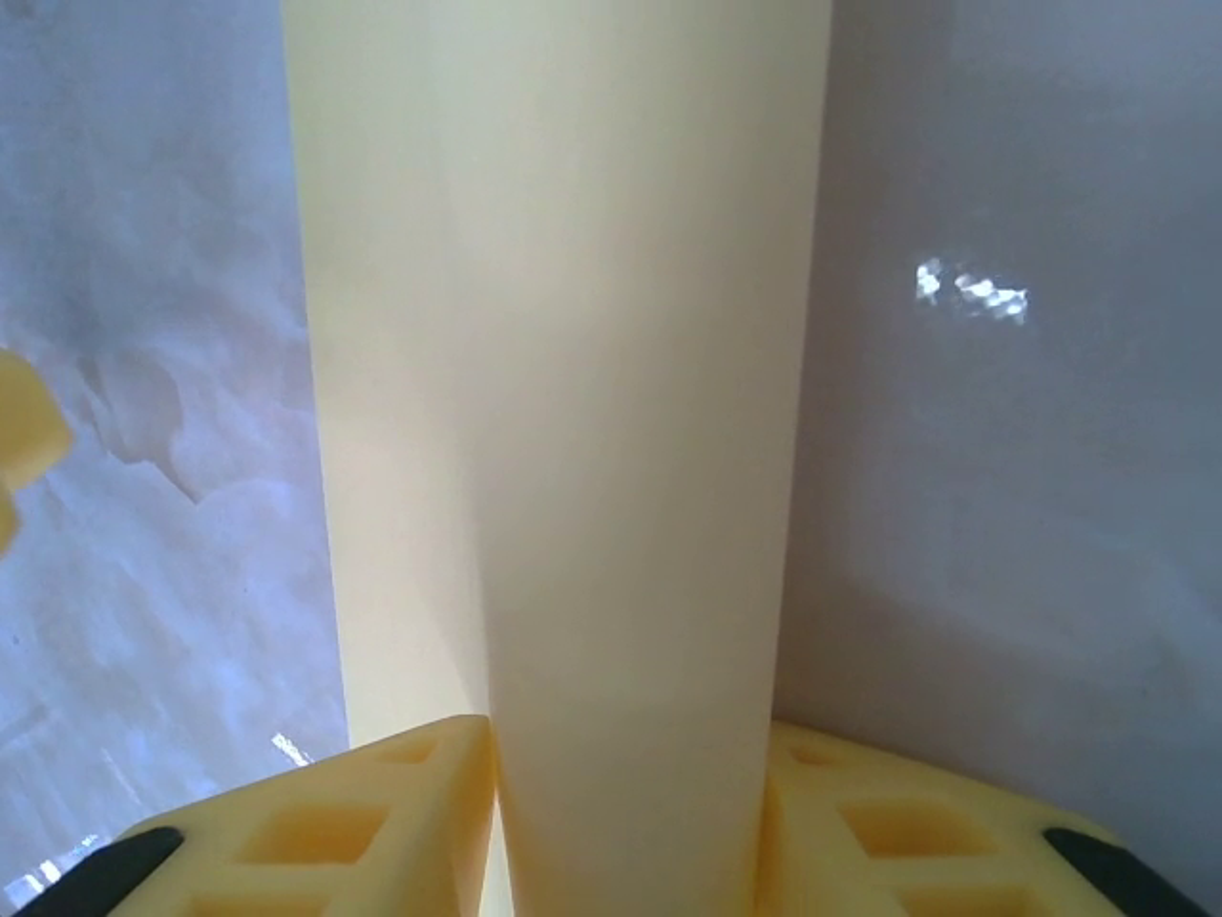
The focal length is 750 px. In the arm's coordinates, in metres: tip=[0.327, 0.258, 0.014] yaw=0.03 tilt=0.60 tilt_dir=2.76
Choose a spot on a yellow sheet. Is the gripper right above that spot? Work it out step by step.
Yellow sheet: pixel (611, 383)
Where the gripper would land: (616, 750)
Gap right in the image ≈ 0.009 m
Gap up in the image ≈ 0.048 m
Image right, in the arm's axes = (cos(yaw), sin(yaw)) = (cos(0.03), sin(0.03)) = (1.000, 0.030)
Image up, in the arm's axes = (-sin(yaw), cos(yaw)) = (-0.030, 1.000)
Move = gap right × image right + gap up × image up = 0.009 × (1.000, 0.030) + 0.048 × (-0.030, 1.000) = (0.008, 0.048) m
New position = tip + move = (0.327, 0.258) + (0.008, 0.048) = (0.335, 0.306) m
Length of the move = √(0.008² + 0.048²) = 0.049 m
Lined up (within 0.02 m)? 0.049 ≥ 0.02, so no
